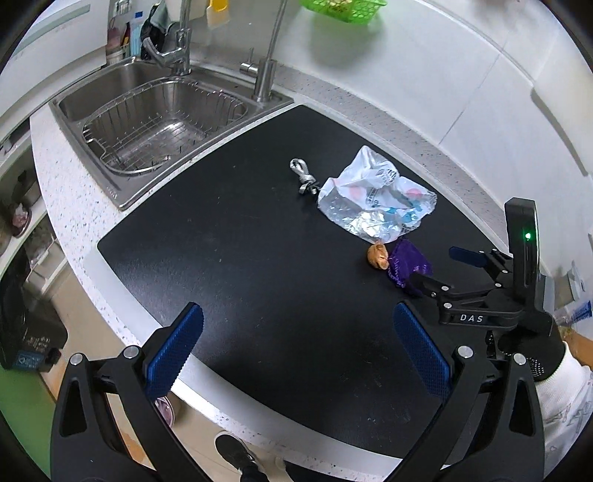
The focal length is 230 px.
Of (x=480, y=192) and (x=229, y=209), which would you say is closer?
(x=229, y=209)

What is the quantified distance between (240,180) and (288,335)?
0.620 ft

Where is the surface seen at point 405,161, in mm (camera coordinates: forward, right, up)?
(411, 224, 162)

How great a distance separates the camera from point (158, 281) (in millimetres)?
187

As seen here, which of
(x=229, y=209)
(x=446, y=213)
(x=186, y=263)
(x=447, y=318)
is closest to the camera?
(x=447, y=318)

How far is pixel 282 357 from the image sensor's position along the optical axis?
0.184m

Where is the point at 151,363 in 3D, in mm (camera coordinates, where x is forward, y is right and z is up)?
(60, -51, -44)

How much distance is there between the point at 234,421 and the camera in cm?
14.4

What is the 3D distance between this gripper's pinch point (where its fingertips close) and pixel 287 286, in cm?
9.0

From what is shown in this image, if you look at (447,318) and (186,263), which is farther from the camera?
(186,263)

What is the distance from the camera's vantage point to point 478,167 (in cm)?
34.8

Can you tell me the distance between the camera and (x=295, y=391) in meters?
0.171

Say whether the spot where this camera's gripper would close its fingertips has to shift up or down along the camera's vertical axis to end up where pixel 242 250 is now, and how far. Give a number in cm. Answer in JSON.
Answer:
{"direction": "up", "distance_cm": 2.5}

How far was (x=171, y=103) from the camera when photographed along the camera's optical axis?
0.441m

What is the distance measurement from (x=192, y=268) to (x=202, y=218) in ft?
0.193

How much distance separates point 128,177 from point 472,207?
25.58 inches

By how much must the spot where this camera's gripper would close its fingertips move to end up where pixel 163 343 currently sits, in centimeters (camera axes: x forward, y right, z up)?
(-5.9, -5.1, -0.6)

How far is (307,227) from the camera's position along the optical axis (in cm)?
26.2

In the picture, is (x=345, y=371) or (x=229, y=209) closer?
(x=345, y=371)

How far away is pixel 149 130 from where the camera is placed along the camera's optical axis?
0.454 metres

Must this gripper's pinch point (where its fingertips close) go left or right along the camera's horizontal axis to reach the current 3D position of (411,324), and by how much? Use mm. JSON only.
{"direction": "right", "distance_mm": 52}

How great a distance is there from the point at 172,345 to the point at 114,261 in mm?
174

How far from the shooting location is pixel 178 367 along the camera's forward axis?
3.01 inches

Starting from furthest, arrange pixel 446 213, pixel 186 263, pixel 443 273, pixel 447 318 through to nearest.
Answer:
pixel 446 213, pixel 443 273, pixel 186 263, pixel 447 318

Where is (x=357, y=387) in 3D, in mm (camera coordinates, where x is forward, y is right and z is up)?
(182, 59, -142)

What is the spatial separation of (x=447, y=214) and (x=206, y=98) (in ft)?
1.832

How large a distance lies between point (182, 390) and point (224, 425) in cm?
4.7
